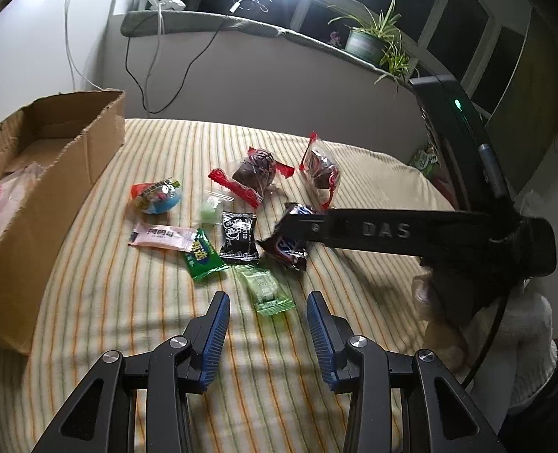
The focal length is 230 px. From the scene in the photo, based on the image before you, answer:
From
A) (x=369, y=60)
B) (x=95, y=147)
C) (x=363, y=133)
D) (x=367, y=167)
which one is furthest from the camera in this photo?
(x=363, y=133)

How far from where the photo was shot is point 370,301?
0.572ft

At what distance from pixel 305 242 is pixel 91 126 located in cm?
19.1

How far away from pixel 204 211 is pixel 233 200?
0.035 m

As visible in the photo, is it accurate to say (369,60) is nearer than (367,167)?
No

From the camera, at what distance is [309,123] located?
0.685 m

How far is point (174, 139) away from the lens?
9.67 inches

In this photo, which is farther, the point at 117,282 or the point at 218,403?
the point at 117,282

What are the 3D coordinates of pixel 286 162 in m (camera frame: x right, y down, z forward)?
(0.010, -0.080, 0.286)

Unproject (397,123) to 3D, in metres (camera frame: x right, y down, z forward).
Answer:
(0.447, -0.391, 0.737)

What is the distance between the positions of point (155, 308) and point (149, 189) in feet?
0.302

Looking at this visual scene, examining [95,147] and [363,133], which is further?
[363,133]

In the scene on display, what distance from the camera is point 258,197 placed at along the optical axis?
19.4 centimetres

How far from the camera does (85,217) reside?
0.452 ft

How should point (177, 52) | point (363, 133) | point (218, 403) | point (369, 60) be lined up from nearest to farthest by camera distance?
1. point (218, 403)
2. point (177, 52)
3. point (369, 60)
4. point (363, 133)

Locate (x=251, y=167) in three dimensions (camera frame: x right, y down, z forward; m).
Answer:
(-0.024, -0.052, 0.202)

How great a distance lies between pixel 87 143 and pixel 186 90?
50.8 cm

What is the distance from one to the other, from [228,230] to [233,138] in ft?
0.546

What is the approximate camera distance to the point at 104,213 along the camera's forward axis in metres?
0.148

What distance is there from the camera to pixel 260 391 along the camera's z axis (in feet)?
0.339

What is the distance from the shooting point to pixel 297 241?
17.2 cm

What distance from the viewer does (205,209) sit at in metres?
0.179

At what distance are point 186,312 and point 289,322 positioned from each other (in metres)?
0.064
